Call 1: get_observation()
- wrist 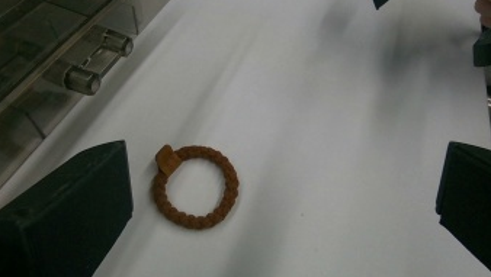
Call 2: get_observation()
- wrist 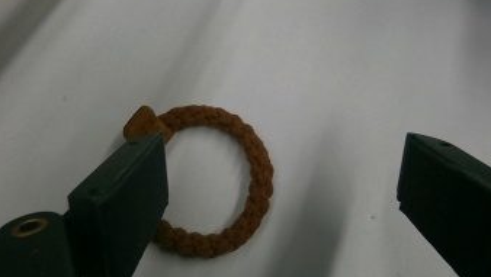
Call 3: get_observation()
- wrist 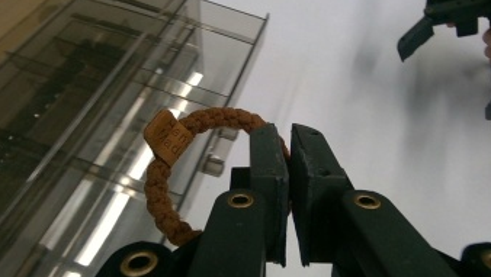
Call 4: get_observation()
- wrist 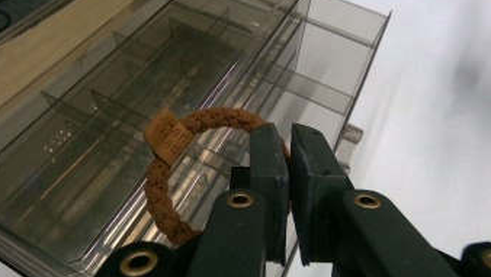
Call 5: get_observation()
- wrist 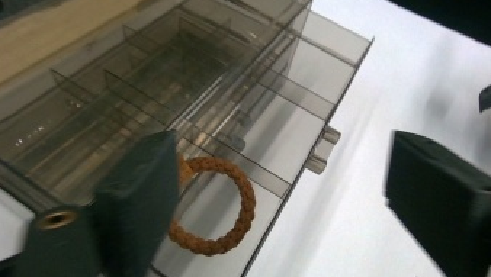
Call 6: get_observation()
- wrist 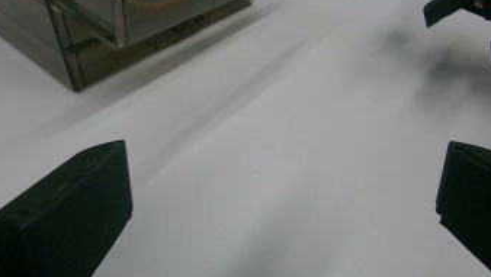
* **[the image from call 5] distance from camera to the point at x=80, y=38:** 24 cm
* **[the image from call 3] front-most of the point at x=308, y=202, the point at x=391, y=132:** The point at x=308, y=202
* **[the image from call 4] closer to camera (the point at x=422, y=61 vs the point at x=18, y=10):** The point at x=422, y=61
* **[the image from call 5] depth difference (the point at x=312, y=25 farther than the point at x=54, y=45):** 3 cm
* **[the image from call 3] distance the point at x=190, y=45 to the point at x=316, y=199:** 21 cm
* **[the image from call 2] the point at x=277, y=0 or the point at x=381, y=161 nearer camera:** The point at x=381, y=161
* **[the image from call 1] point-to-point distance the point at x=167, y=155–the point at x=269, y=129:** 8 cm
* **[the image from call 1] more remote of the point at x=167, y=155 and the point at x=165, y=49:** The point at x=165, y=49
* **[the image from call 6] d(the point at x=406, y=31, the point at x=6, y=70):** 43 cm
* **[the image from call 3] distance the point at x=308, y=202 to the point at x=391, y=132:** 26 cm
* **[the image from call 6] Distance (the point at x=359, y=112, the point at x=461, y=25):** 30 cm
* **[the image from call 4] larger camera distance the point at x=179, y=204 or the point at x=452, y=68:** The point at x=452, y=68
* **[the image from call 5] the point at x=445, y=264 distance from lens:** 7 cm
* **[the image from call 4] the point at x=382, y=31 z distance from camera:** 20 cm
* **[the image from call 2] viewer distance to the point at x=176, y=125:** 12 cm
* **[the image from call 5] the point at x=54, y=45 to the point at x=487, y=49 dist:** 53 cm
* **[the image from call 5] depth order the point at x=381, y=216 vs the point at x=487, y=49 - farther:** The point at x=487, y=49
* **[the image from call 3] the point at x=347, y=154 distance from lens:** 29 cm
